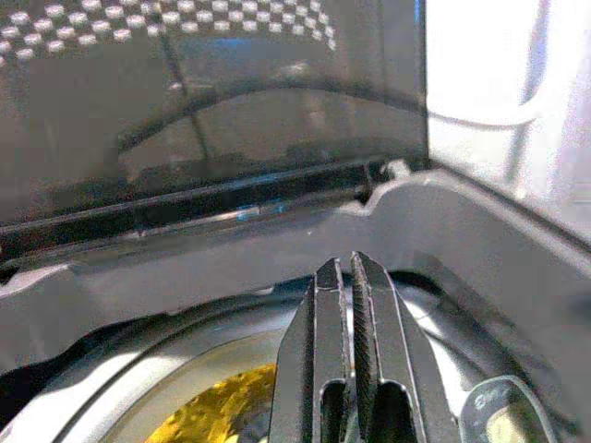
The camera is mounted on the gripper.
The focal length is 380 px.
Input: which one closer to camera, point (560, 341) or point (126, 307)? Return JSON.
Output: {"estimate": "point (560, 341)"}
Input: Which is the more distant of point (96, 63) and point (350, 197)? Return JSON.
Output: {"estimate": "point (350, 197)"}
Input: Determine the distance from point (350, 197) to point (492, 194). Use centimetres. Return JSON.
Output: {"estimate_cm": 11.5}
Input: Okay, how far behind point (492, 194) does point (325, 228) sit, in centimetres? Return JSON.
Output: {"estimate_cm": 5.0}
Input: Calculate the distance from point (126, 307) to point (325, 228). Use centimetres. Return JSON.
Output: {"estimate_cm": 19.4}
